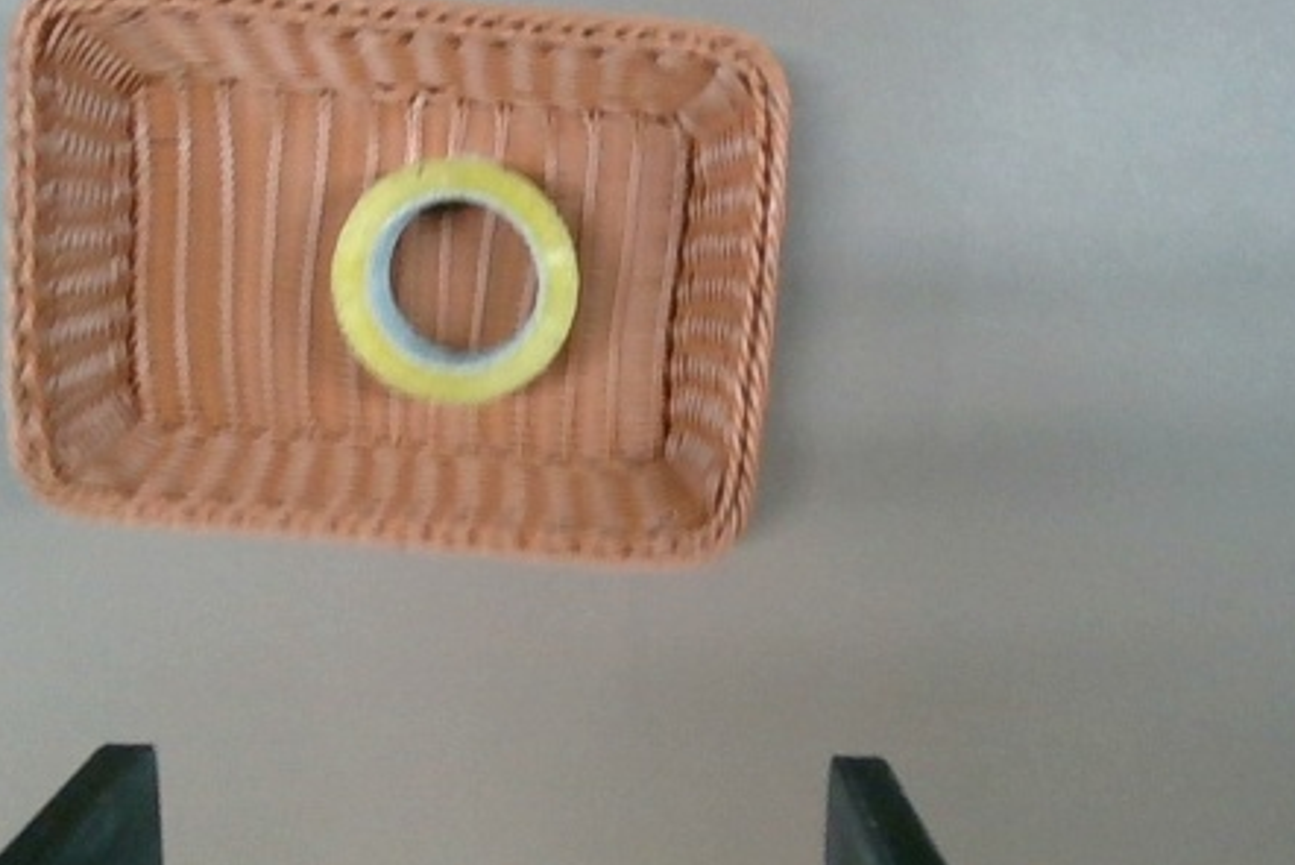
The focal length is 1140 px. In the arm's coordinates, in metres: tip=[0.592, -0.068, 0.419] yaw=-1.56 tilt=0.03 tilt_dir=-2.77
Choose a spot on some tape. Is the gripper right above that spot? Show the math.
Tape: at (420, 367)
Going straight down, the gripper lands at: (540, 413)
Error right in the picture ≈ -0.057 m
Error up in the picture ≈ 0.028 m
Picture right, in the arm's axes = (cos(yaw), sin(yaw)) = (cos(-1.56), sin(-1.56)) = (0.011, -1.000)
Picture up, in the arm's axes = (-sin(yaw), cos(yaw)) = (1.000, 0.011)
Move = error right · picture right + error up · picture up = -0.057 · (0.011, -1.000) + 0.028 · (1.000, 0.011) = (0.027, 0.057) m
Goal = tip + move = (0.592, -0.068) + (0.027, 0.057) = (0.619, -0.011) m
Length of the move = √(0.027² + 0.057²) = 0.063 m
Lined up (within 0.02 m)? 0.063 ≥ 0.02, so no
